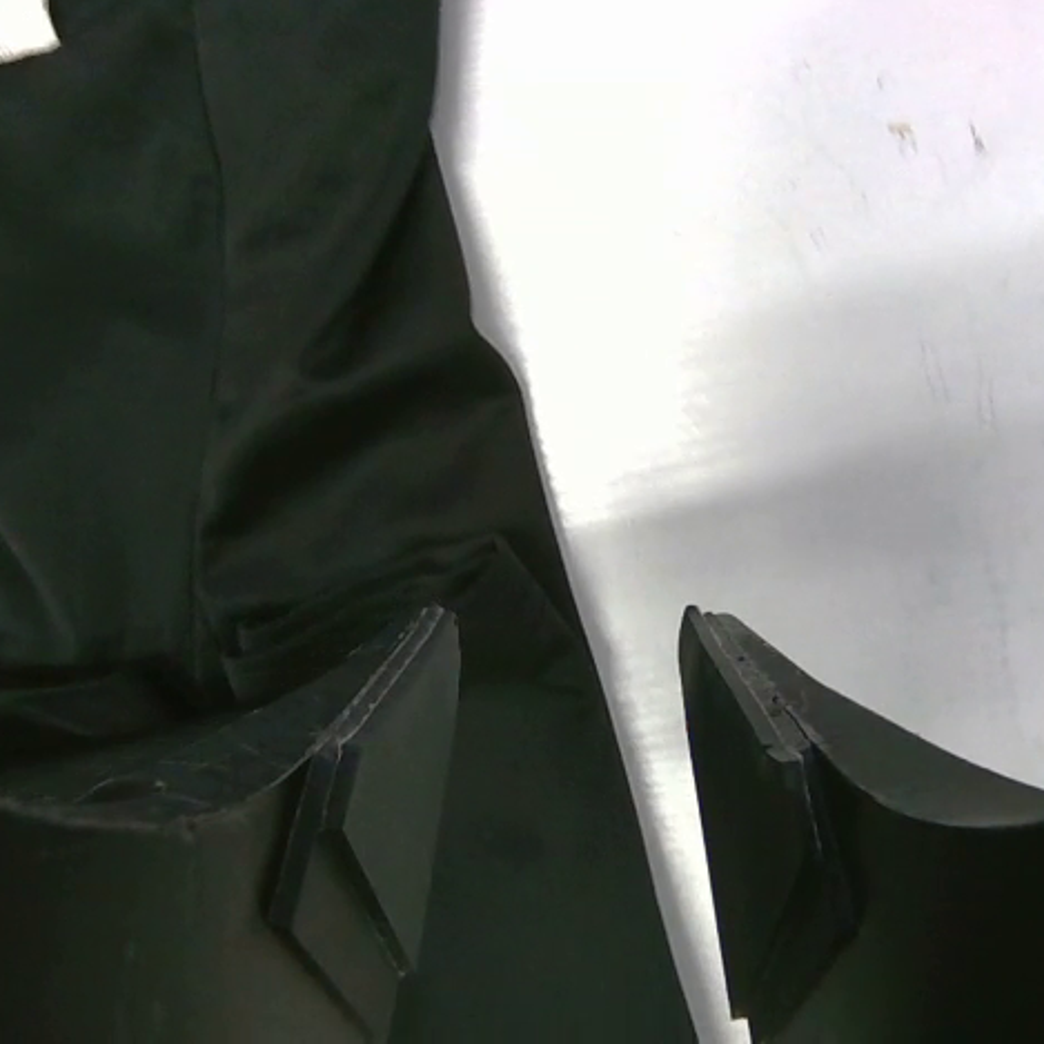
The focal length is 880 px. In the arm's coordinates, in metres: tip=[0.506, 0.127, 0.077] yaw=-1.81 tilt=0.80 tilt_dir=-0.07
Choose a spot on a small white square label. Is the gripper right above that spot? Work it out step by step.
Small white square label: at (3, 25)
Spot straight below the gripper: (603, 559)
Offset right in the picture ≈ -0.159 m
Offset up in the picture ≈ 0.136 m
Picture right, in the arm's axes = (cos(yaw), sin(yaw)) = (cos(-1.81), sin(-1.81)) = (-0.237, -0.972)
Picture up, in the arm's axes = (-sin(yaw), cos(yaw)) = (0.972, -0.237)
Move = offset right × picture right + offset up × picture up = -0.159 × (-0.237, -0.972) + 0.136 × (0.972, -0.237) = (0.170, 0.122) m
New position = tip + move = (0.506, 0.127) + (0.170, 0.122) = (0.676, 0.249) m
Length of the move = √(0.170² + 0.122²) = 0.209 m
Lined up (within 0.02 m)? 0.209 ≥ 0.02, so no
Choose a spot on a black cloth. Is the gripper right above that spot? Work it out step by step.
Black cloth: at (197, 426)
Spot straight below the gripper: (603, 559)
Offset right in the picture ≈ -0.105 m
Offset up in the picture ≈ 0.032 m
Picture right, in the arm's axes = (cos(yaw), sin(yaw)) = (cos(-1.81), sin(-1.81)) = (-0.237, -0.972)
Picture up, in the arm's axes = (-sin(yaw), cos(yaw)) = (0.972, -0.237)
Move = offset right × picture right + offset up × picture up = -0.105 × (-0.237, -0.972) + 0.032 × (0.972, -0.237) = (0.056, 0.094) m
New position = tip + move = (0.506, 0.127) + (0.056, 0.094) = (0.562, 0.221) m
Length of the move = √(0.056² + 0.094²) = 0.109 m
Lined up (within 0.02 m)? 0.109 ≥ 0.02, so no
